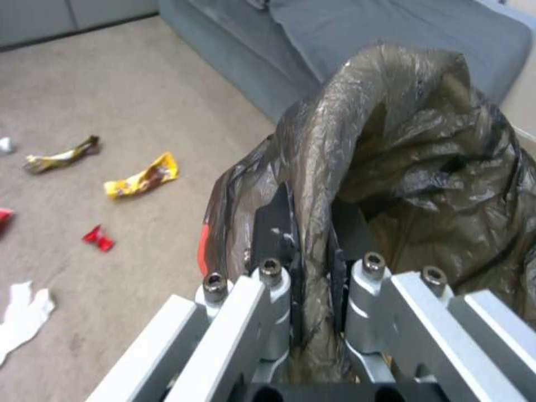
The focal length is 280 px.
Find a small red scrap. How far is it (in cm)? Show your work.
Location: (99, 237)
Endpoints: (90, 231), (107, 251)
Apparent size = sqrt((107 - 90)^2 + (251 - 231)^2) = 26 px
Physical size: about 6.3 cm
Distance from the camera = focal length * physical size / apparent size = 280 * 6.3 / 26 = 67.8 cm
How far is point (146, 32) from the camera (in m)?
1.380
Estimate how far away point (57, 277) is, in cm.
61.3
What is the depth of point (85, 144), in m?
0.844
